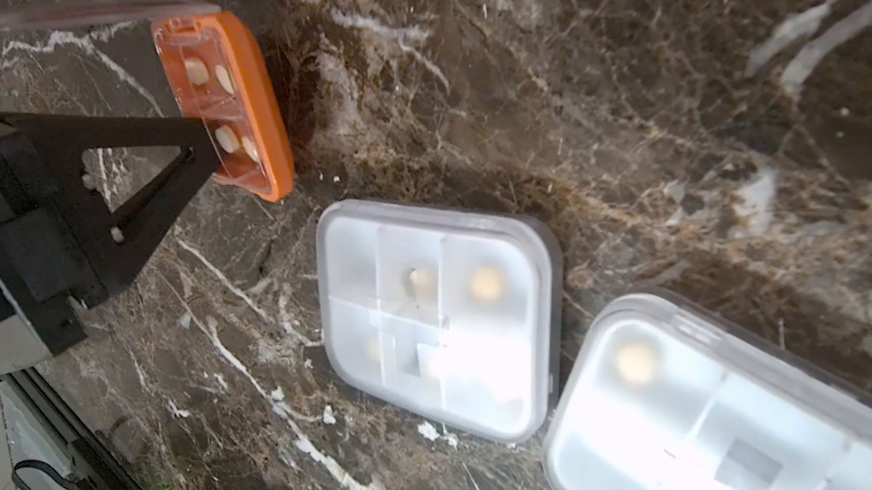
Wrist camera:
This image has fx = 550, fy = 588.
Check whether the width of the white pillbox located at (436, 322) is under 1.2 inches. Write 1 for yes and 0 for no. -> 0
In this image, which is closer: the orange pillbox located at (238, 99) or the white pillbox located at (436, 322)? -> The white pillbox, I think.
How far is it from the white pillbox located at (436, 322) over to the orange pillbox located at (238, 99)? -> I get 4.5 inches.
